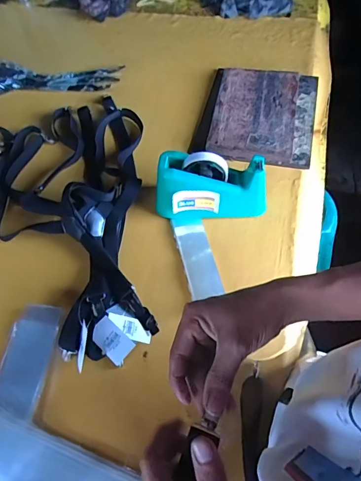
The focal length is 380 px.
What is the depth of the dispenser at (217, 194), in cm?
69.2
